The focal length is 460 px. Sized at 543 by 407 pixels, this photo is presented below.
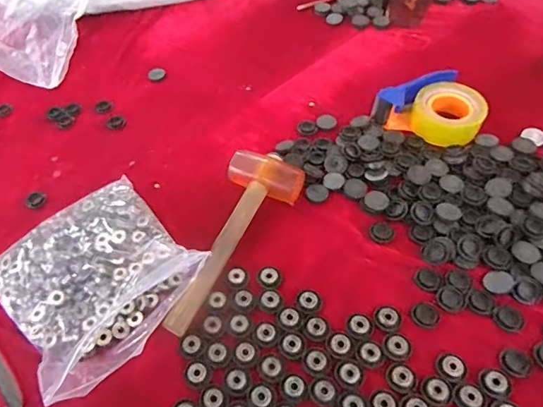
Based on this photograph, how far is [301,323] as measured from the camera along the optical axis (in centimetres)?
57.9

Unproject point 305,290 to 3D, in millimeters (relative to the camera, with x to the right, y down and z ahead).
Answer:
(42, 114, 605)

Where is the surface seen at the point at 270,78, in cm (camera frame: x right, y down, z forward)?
(-0.5, -23.6, 86.3)

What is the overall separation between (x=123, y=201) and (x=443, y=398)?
484 mm

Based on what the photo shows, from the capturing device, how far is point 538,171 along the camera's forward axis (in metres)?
0.717

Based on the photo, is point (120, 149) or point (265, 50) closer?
point (120, 149)

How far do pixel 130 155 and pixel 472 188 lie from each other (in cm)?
54.1

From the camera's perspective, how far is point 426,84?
779 mm

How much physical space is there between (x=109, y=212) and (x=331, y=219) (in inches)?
12.74

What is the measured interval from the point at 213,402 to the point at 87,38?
79.1 cm

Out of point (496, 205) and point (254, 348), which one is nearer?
point (254, 348)

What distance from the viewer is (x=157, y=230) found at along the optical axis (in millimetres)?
645

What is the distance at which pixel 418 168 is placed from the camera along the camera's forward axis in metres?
0.711

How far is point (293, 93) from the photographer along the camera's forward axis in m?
0.844

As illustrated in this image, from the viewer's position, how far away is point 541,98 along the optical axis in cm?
84.1

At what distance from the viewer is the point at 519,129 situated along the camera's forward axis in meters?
0.803

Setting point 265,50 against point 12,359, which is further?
point 265,50

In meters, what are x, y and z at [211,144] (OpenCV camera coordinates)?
(-0.104, -0.100, 0.771)

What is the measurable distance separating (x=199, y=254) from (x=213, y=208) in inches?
4.64

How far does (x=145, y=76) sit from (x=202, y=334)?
551mm

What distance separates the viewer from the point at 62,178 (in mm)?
733

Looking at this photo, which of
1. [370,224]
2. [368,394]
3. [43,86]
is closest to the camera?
[368,394]

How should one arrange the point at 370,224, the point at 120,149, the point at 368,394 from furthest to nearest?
the point at 120,149 → the point at 370,224 → the point at 368,394
